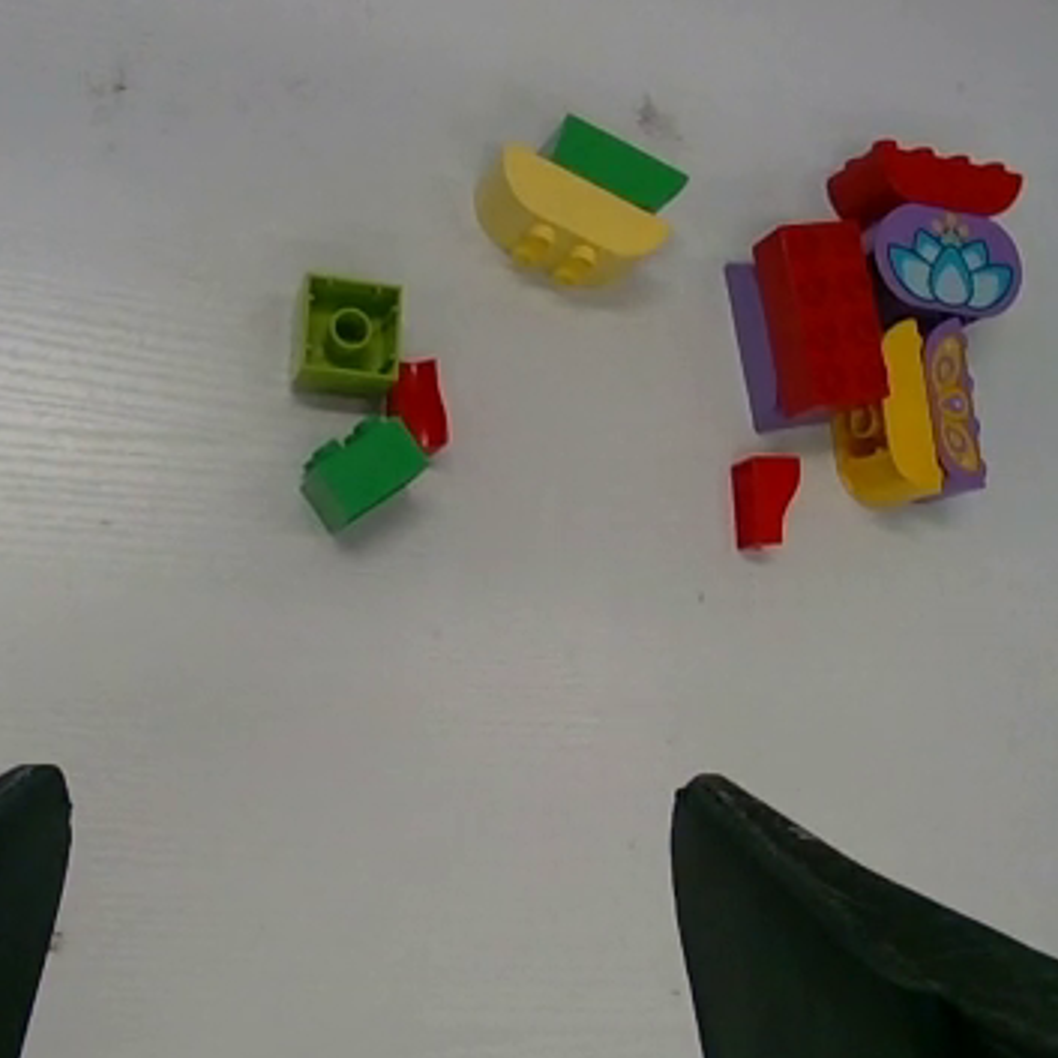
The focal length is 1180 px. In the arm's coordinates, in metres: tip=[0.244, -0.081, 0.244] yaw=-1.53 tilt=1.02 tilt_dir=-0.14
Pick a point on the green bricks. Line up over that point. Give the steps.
Green bricks: at (355, 376)
Spot straight below the gripper: (183, 793)
Error right in the picture ≈ 0.047 m
Error up in the picture ≈ 0.130 m
Picture right, in the arm's axes = (cos(yaw), sin(yaw)) = (cos(-1.53), sin(-1.53)) = (0.041, -0.999)
Picture up, in the arm's axes = (-sin(yaw), cos(yaw)) = (0.999, 0.041)
Move = error right × picture right + error up × picture up = 0.047 × (0.041, -0.999) + 0.130 × (0.999, 0.041) = (0.132, -0.042) m
New position = tip + move = (0.244, -0.081) + (0.132, -0.042) = (0.376, -0.123) m
Distance to move = √(0.132² + (-0.042)²) = 0.139 m
Lined up to begin with (within 0.02 m)? 0.139 ≥ 0.02, so no
